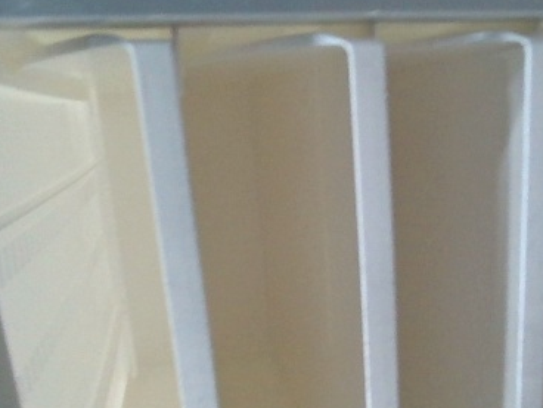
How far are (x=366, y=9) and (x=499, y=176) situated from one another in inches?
3.70

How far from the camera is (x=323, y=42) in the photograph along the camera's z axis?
0.186 meters

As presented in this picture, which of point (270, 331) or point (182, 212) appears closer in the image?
point (182, 212)

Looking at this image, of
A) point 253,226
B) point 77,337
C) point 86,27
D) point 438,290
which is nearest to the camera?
point 86,27

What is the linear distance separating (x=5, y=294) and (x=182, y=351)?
61mm

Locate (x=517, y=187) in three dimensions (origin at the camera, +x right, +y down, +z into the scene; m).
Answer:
(0.098, -0.007, 0.219)

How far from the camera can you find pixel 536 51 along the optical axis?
199 mm

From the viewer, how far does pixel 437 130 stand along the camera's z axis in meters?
0.227

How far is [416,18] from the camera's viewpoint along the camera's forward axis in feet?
0.598

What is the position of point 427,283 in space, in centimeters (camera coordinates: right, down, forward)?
(6.9, 3.5, 24.8)

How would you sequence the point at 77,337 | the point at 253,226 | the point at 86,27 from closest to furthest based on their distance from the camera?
the point at 86,27, the point at 77,337, the point at 253,226

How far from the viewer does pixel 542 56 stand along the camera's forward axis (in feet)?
0.655

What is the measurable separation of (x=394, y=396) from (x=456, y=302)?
0.065 metres

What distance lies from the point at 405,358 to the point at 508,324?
0.051 metres

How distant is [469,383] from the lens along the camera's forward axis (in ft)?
0.838

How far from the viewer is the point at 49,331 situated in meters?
0.263

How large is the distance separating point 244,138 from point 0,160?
0.327m

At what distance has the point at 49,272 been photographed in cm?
28.4

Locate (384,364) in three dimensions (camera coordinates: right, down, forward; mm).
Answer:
(41, 59, 203)

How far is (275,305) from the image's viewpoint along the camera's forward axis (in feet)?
1.733

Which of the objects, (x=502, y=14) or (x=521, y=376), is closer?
(x=502, y=14)

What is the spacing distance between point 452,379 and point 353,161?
132mm

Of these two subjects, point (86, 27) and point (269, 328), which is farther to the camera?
point (269, 328)
